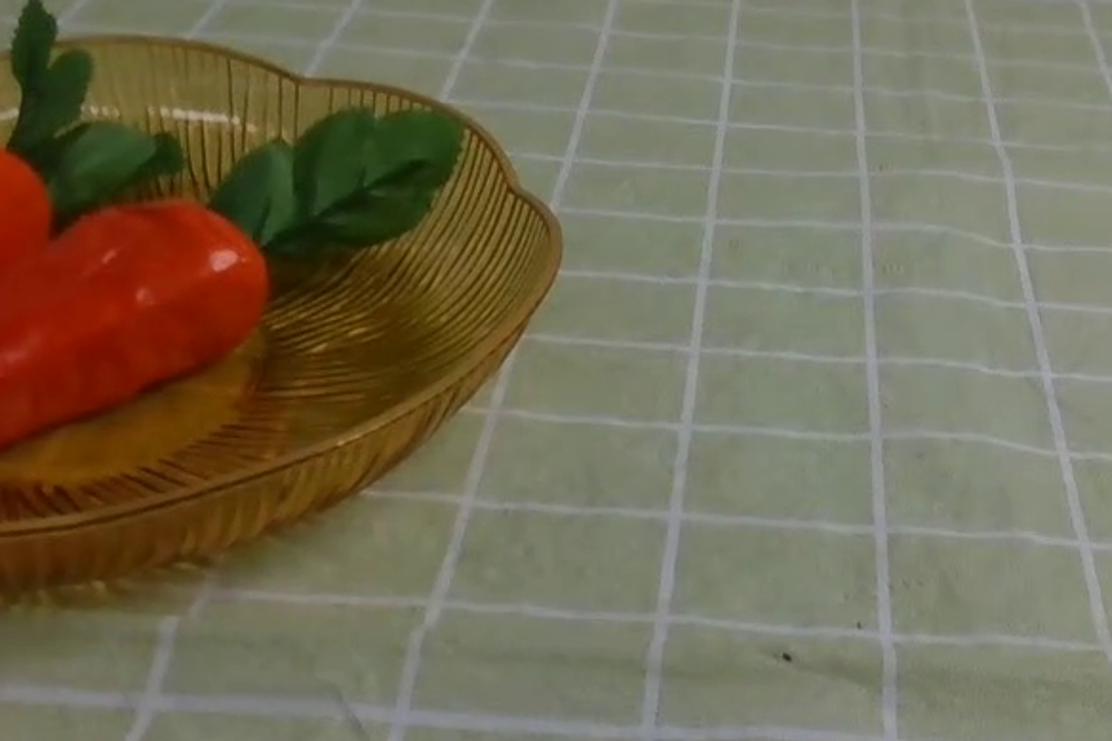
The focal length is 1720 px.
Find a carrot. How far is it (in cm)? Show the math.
Location: (113, 311)
Edges: (31, 255), (99, 410)
Size in pixels = sqrt((99 - 31)^2 + (410 - 255)^2) = 169 px
Physical size ≈ 3.8 cm
Distance from the camera = focal length * physical size / size in pixels = 1720 * 3.8 / 169 = 38.7 cm
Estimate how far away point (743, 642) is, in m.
0.362
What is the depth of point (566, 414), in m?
0.431
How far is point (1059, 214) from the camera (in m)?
0.547
